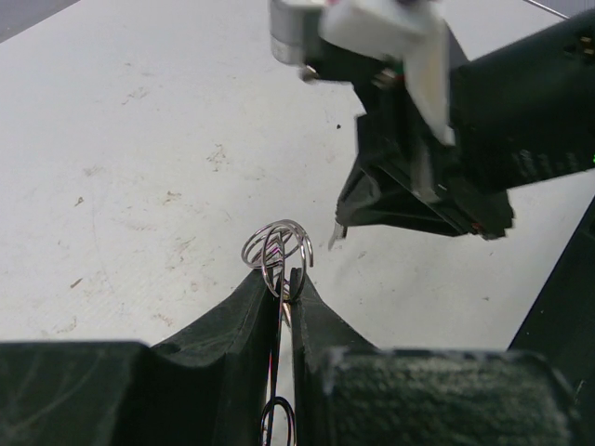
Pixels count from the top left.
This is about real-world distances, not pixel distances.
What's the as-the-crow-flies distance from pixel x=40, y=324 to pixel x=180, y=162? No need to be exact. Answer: 21 centimetres
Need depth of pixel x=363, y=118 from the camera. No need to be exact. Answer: 15 centimetres
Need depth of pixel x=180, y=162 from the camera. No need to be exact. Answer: 45 centimetres
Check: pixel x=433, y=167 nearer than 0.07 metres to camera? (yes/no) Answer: no
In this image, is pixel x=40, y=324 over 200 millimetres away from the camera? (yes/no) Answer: yes
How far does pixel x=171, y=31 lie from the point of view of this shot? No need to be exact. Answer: 56 centimetres
